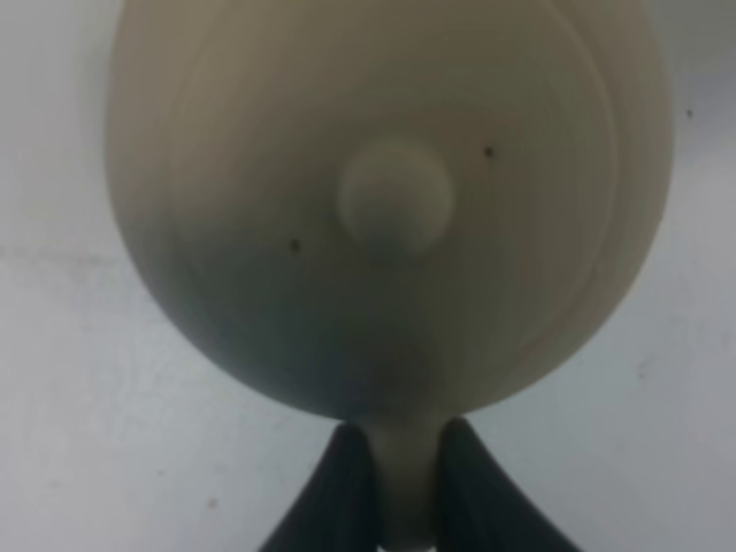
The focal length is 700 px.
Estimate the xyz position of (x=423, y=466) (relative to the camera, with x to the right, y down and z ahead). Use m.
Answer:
(0.008, 0.029, 0.108)

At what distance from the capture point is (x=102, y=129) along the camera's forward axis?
0.163 metres

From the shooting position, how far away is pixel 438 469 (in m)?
0.103

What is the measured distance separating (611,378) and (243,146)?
0.379 feet

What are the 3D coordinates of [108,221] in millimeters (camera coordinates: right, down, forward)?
(-63, -13, 170)

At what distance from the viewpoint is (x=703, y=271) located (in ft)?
0.596

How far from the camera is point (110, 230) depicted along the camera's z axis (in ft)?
0.561

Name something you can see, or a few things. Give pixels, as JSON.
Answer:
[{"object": "brown teapot", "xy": [385, 196]}]

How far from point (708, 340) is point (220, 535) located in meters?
0.144

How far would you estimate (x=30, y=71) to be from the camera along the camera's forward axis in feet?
0.522

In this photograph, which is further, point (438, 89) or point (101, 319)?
point (101, 319)

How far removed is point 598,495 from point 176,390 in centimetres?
12.2

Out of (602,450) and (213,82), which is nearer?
(213,82)

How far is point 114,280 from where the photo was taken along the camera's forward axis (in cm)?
17.5

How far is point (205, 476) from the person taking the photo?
0.636 feet

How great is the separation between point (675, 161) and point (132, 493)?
16.7 centimetres

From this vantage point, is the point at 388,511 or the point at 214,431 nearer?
the point at 388,511

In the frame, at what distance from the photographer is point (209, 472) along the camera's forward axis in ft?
0.635
